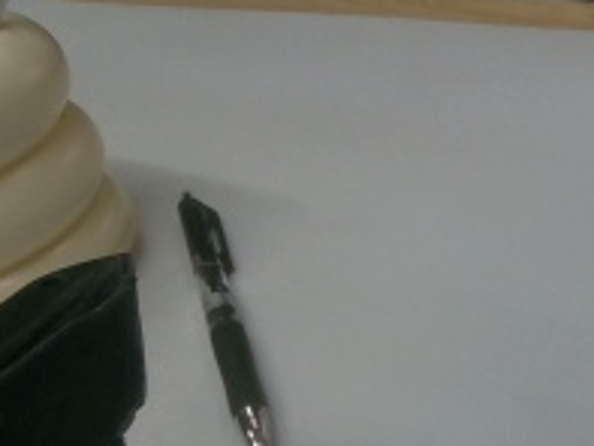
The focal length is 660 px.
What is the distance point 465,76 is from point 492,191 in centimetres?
10.9

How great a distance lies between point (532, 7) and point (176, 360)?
37.8 cm

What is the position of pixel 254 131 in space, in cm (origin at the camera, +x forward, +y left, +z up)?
(35.1, 2.0, 4.8)

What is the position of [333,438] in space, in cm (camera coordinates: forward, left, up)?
(19.2, -1.1, -6.3)

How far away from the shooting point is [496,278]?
0.745ft

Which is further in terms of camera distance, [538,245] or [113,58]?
[113,58]

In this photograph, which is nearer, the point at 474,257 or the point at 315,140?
the point at 474,257

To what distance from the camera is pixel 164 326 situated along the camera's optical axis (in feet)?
0.812

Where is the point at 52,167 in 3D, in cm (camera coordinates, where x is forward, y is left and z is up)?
(23.4, 8.0, 1.8)

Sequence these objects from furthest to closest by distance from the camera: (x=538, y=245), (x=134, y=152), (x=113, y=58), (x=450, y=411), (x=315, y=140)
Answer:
(x=113, y=58) → (x=134, y=152) → (x=315, y=140) → (x=538, y=245) → (x=450, y=411)

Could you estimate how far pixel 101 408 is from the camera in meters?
0.077

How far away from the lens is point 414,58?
38.4cm

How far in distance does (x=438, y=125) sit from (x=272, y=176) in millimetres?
85

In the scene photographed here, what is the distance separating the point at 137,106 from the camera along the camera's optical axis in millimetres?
406

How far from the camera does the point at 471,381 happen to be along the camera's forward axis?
195 mm

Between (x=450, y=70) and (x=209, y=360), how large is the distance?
221 millimetres

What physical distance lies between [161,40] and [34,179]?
0.934 feet

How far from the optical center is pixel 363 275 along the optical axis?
244mm

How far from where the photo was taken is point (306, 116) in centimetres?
35.4

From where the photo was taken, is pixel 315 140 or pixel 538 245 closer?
pixel 538 245

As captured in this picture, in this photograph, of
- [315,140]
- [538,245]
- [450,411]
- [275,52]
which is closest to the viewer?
[450,411]

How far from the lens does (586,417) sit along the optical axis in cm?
17.5

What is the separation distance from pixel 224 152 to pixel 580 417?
221 millimetres
